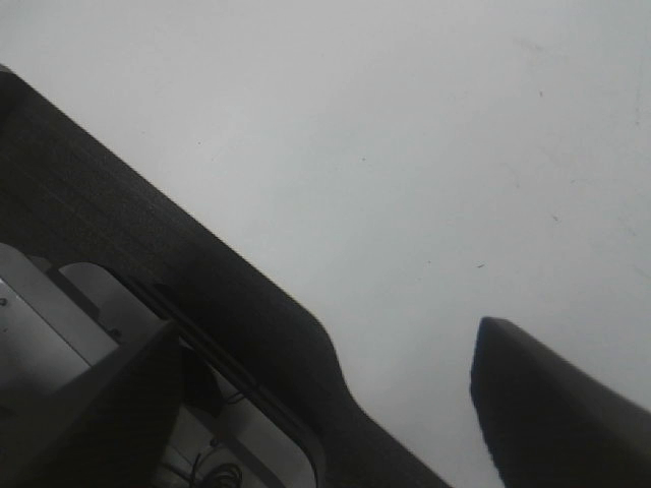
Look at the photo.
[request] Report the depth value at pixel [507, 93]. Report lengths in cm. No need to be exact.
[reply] 32 centimeters.
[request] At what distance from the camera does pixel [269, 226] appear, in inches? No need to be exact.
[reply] 13 inches.
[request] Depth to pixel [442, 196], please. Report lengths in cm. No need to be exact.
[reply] 32 centimeters.
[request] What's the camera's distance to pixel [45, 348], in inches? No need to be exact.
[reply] 25 inches.
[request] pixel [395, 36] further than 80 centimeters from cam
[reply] Nope.
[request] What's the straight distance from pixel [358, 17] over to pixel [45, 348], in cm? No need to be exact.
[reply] 54 centimeters.
